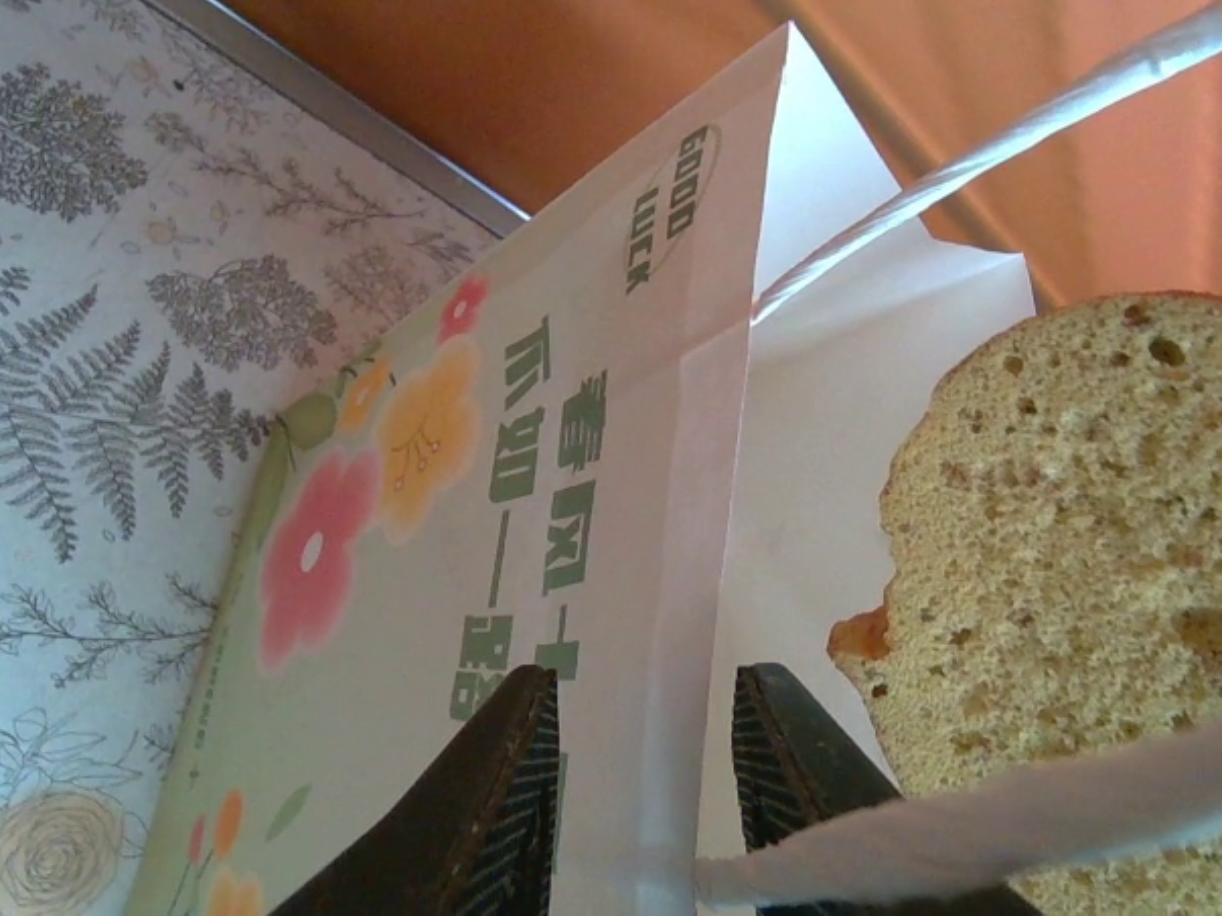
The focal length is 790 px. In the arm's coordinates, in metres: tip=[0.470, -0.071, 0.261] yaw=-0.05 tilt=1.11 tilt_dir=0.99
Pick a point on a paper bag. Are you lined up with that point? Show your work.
Paper bag: at (505, 495)
Spot straight below the gripper: (111, 748)
Error right in the image ≈ 0.020 m
Error up in the image ≈ 0.047 m
Image right, in the arm's axes = (cos(yaw), sin(yaw)) = (cos(-0.05), sin(-0.05)) = (0.999, -0.050)
Image up, in the arm's axes = (-sin(yaw), cos(yaw)) = (0.050, 0.999)
Move = error right × image right + error up × image up = 0.020 × (0.999, -0.050) + 0.047 × (0.050, 0.999) = (0.022, 0.046) m
Goal = tip + move = (0.470, -0.071) + (0.022, 0.046) = (0.492, -0.025) m
Distance to move = √(0.022² + 0.046²) = 0.051 m
Lined up (within 0.02 m)? 0.051 ≥ 0.02, so no
